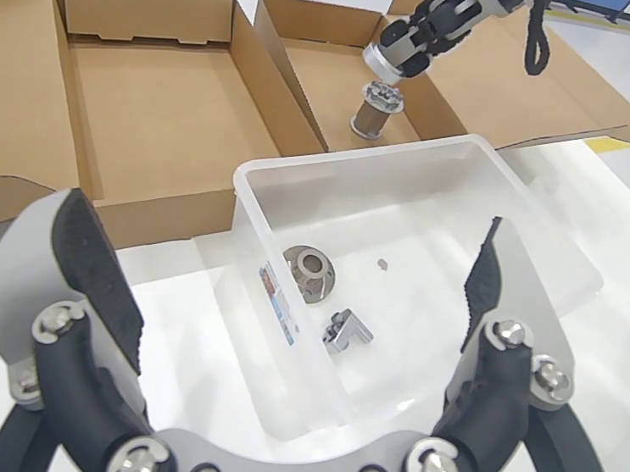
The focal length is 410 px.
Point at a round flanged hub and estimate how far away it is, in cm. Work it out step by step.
Location: (311, 270)
Opposite edges: (300, 246), (325, 297)
Size in pixels = sqrt((325 - 300)**2 + (297 - 246)**2) = 57 px
Actual size ~ 5.2 cm
Distance = focal length * actual size / size in pixels = 410 * 5.2 / 57 = 37.4 cm
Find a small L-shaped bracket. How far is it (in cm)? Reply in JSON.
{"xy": [348, 331], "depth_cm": 35.0}
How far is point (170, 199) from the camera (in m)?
0.317
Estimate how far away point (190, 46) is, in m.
0.551
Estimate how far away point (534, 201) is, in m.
0.402
